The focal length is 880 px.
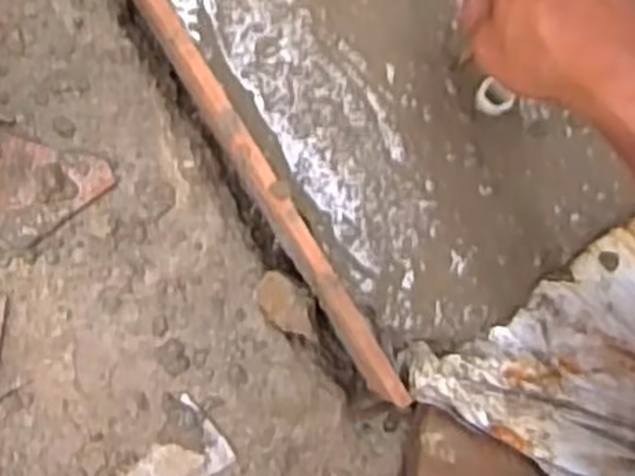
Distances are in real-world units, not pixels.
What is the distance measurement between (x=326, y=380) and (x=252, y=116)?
0.198 meters

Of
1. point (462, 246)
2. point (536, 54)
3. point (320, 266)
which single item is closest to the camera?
point (536, 54)

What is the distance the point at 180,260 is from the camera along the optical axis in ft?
2.001

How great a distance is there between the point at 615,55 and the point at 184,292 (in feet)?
1.045

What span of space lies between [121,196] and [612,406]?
0.350m

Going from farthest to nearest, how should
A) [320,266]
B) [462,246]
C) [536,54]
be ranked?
1. [462,246]
2. [320,266]
3. [536,54]

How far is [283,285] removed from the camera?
1.960 ft

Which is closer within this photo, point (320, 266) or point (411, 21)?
point (320, 266)

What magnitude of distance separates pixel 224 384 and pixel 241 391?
1.3cm

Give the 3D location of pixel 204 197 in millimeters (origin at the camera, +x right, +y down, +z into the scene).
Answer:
(-80, -28, 613)

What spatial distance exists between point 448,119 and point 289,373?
20.5 cm

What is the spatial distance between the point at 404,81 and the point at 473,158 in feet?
0.225

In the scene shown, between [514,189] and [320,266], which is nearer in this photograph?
[320,266]

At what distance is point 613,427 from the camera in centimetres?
57.2

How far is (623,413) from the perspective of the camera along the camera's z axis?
57.0 cm

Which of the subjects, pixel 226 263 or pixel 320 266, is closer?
pixel 320 266

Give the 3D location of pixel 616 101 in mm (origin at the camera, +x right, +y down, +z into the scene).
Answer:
(132, -60, 415)

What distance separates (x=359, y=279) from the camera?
58.5 cm

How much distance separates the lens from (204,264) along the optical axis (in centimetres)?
61.3

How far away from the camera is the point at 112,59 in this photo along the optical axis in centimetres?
60.8

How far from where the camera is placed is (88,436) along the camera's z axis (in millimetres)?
596

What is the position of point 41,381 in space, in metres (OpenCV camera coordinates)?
(-0.193, 0.100, 0.594)

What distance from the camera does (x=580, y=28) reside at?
0.431 m
